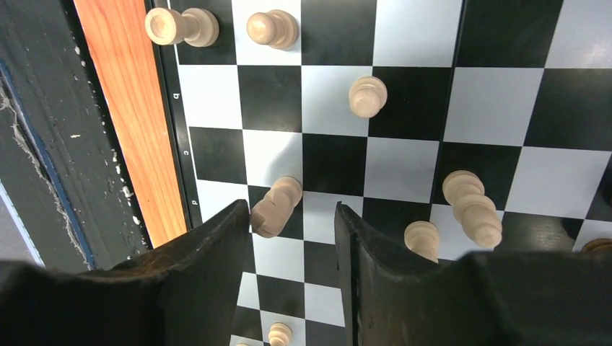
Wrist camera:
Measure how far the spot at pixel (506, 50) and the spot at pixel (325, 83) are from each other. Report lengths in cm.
7.2 cm
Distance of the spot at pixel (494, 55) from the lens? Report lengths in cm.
12.0 cm
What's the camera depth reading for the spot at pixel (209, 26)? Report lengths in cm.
13.6 cm
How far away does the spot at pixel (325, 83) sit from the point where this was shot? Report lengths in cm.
14.0 cm
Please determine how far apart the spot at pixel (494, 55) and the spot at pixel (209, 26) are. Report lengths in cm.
11.9 cm
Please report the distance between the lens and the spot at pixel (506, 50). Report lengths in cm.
11.8 cm
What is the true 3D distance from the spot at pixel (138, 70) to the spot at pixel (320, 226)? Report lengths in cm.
14.0 cm
